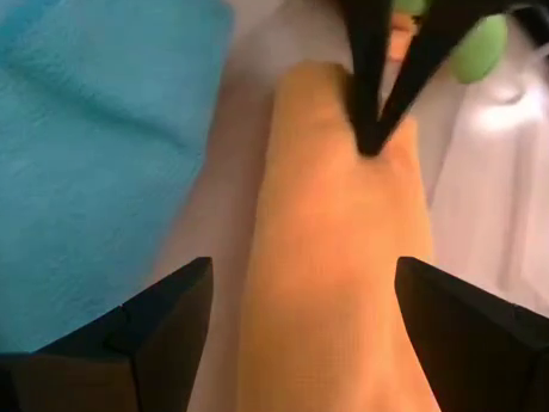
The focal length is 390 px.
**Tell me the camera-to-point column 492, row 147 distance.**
I'd say 29.5 cm.

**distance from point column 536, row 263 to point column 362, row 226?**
Just about 20.8 cm.

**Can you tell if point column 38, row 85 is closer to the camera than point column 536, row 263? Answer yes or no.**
yes

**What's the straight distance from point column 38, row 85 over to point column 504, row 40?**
roughly 27.2 cm

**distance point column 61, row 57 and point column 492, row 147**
~29.2 cm

